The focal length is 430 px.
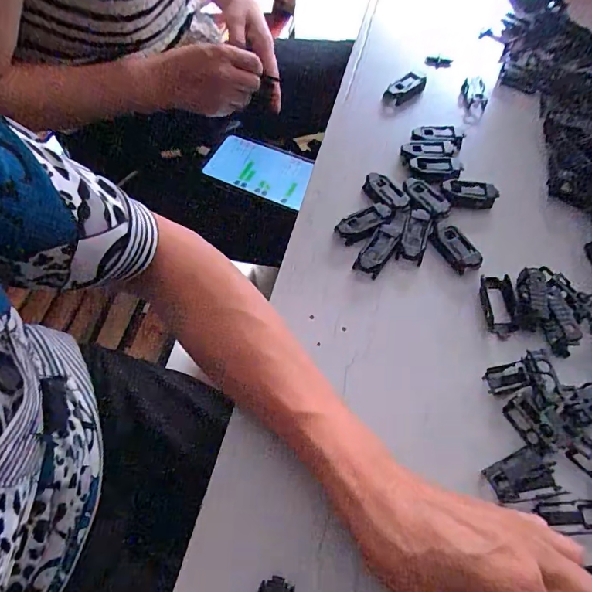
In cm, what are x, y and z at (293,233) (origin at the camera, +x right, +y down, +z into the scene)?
(-0.2, -5.7, 39.5)

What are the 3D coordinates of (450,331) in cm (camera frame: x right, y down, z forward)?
(11.9, 2.7, 33.5)

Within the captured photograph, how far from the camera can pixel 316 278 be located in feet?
1.18

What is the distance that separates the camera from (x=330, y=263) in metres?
0.37

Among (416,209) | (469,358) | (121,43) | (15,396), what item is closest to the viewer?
(15,396)

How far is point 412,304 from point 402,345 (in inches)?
1.44

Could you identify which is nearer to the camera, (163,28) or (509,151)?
(509,151)

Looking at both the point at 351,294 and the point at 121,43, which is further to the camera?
the point at 121,43

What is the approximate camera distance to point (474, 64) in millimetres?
492

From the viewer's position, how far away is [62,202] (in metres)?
0.23

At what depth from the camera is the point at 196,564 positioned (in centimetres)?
26.9

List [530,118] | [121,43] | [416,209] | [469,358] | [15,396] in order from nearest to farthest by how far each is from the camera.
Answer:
[15,396] → [469,358] → [416,209] → [530,118] → [121,43]

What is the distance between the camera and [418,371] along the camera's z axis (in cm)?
32.1

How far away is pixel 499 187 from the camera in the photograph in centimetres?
39.2

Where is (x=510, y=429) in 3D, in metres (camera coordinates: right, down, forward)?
(0.147, 0.091, 0.296)

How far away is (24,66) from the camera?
47.3 centimetres

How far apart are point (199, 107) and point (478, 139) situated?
0.33m

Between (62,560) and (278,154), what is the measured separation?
46.8 centimetres

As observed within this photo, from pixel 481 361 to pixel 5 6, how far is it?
1.663 ft

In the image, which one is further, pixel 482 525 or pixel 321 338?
pixel 321 338

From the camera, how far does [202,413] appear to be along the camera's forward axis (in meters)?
0.40

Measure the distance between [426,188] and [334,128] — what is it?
152 millimetres

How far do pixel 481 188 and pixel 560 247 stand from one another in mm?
83
